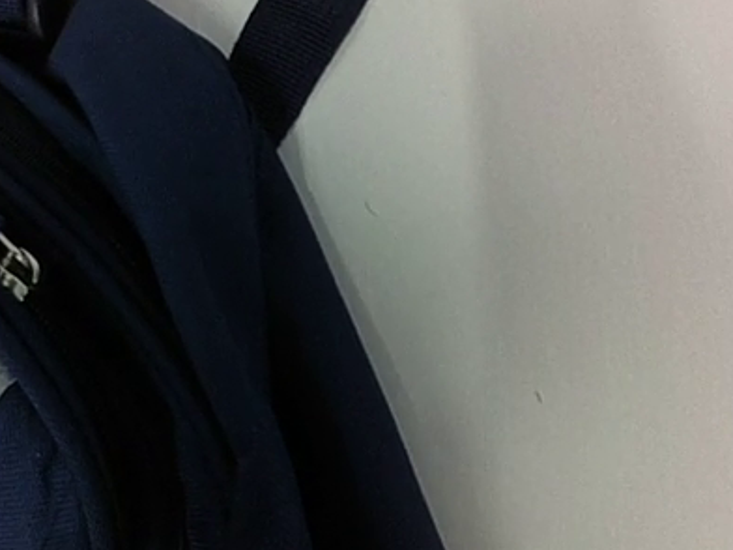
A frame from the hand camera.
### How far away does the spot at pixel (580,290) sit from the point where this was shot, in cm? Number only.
12.1

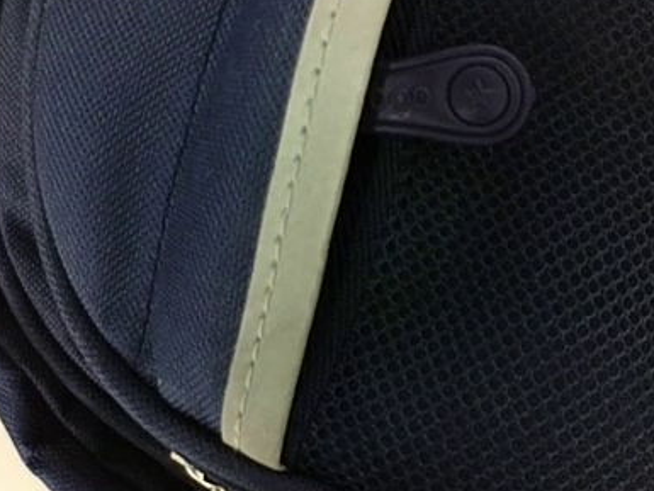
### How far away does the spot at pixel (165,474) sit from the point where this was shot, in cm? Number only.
11.1

